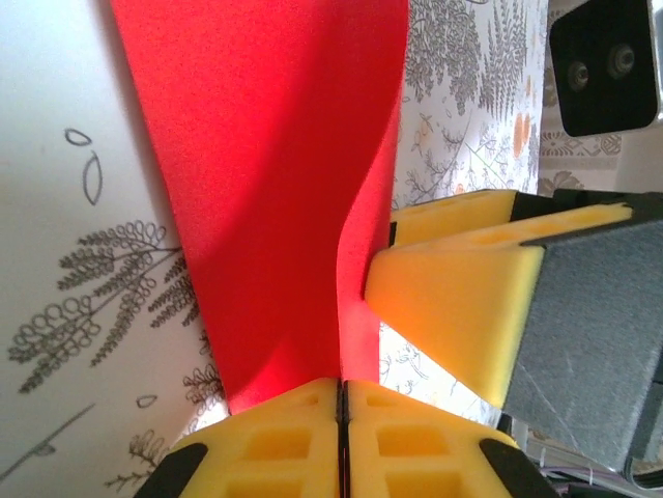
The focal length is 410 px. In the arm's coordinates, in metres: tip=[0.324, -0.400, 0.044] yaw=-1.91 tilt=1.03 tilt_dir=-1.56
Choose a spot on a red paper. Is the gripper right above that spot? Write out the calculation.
Red paper: at (269, 156)
Spot straight below the gripper: (300, 384)
Gap right in the image: about -0.006 m
Gap up in the image: about 0.055 m
Image right, in the arm's axes = (cos(yaw), sin(yaw)) = (cos(-1.91), sin(-1.91)) = (-0.333, -0.943)
Image up, in the arm's axes = (-sin(yaw), cos(yaw)) = (0.943, -0.333)
Move = gap right * image right + gap up * image up = -0.006 * (-0.333, -0.943) + 0.055 * (0.943, -0.333) = (0.054, -0.013) m
Target = tip + move = (0.324, -0.400) + (0.054, -0.013) = (0.378, -0.413) m
Length of the move = sqrt(0.054^2 + (-0.013)^2) = 0.056 m
Lined up (within 0.02 m)? 0.056 >= 0.02, so no
